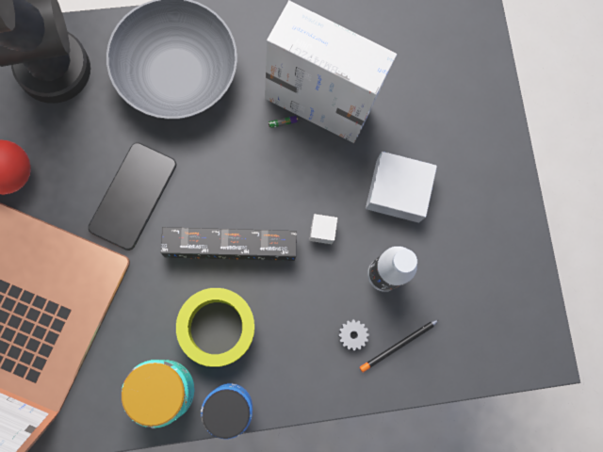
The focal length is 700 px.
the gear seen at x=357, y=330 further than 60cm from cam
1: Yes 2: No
1
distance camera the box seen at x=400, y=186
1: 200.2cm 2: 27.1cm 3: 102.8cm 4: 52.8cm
3
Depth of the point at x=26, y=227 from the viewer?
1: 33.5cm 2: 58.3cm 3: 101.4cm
3
